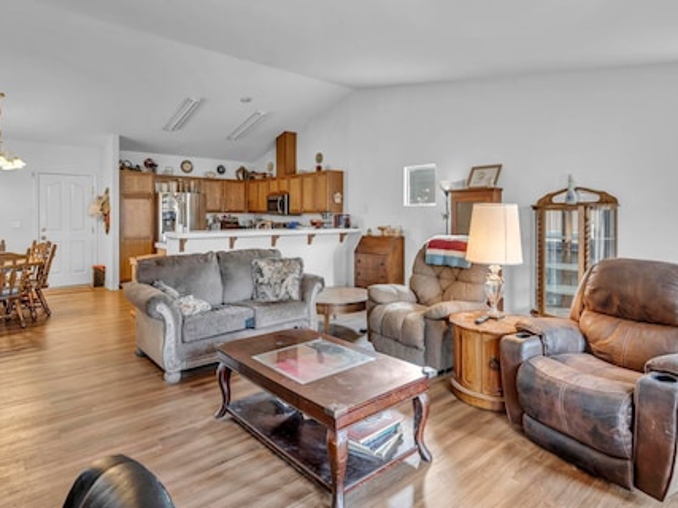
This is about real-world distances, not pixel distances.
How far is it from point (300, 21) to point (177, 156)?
554 centimetres

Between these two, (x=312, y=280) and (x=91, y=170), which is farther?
(x=91, y=170)

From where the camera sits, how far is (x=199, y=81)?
5.75 meters

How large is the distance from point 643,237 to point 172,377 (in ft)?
13.9

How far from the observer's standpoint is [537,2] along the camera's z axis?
9.00 feet

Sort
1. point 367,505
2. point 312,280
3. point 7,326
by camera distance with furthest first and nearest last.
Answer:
point 7,326
point 312,280
point 367,505

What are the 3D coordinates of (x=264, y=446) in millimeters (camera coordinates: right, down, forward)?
(-422, 1099, 2590)

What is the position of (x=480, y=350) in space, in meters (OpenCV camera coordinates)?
(0.97, 0.65, 3.01)

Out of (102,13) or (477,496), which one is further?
(102,13)

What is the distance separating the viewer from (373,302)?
4.25m

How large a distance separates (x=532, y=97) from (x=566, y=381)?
132 inches

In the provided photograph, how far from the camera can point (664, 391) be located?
1.95 meters

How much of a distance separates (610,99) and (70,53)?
5.51m

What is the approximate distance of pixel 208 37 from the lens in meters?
4.12

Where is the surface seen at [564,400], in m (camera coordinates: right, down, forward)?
(1.16, 0.75, 2.26)

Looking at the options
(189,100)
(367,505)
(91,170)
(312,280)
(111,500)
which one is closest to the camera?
(111,500)

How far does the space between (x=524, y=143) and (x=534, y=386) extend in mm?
3071

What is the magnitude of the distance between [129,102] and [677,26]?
241 inches

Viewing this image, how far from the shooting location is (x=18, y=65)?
192 inches

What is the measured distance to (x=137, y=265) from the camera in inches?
156

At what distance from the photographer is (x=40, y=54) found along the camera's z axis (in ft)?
15.4

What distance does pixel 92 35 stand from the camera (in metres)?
4.46

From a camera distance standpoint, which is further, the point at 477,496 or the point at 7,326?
the point at 7,326
